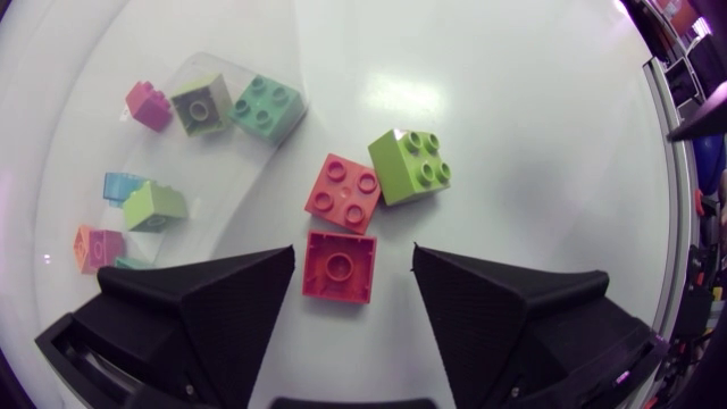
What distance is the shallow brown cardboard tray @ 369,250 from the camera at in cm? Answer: not in the image
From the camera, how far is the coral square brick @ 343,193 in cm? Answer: 12 cm
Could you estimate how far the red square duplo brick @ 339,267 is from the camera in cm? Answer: 12 cm
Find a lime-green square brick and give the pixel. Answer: 409,166
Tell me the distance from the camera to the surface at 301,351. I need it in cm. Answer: 13 cm
